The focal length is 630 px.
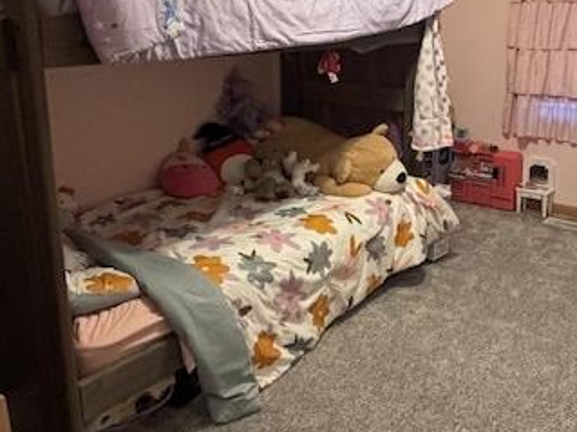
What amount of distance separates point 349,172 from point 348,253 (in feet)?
1.80

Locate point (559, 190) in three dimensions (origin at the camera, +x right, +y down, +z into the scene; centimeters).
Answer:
(168, -15, 367)

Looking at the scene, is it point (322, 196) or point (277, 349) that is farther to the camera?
point (322, 196)

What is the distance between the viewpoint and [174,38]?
185cm

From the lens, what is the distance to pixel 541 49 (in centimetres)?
346

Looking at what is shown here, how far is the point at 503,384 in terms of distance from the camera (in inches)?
83.6

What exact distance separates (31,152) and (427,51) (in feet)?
6.45

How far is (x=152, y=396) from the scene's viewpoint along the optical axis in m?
2.07

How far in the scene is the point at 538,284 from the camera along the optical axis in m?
2.81

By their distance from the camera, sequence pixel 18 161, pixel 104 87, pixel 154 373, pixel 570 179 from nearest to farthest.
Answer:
pixel 18 161, pixel 154 373, pixel 104 87, pixel 570 179

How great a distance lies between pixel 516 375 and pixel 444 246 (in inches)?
41.6

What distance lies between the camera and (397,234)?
9.26 ft

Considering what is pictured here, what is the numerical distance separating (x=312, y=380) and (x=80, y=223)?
45.8 inches

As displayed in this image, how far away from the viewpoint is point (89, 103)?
2.80 meters

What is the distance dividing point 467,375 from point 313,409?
0.55 metres

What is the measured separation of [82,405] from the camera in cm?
184

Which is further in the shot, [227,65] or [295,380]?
[227,65]

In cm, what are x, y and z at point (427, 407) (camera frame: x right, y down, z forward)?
(46, 61, 204)

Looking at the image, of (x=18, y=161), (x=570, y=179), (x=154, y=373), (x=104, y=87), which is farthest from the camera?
(x=570, y=179)

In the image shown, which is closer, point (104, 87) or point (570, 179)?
point (104, 87)

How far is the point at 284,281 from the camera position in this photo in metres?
2.30

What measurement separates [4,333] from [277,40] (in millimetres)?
1233

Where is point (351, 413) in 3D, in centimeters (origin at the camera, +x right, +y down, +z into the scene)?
(21, 62, 206)
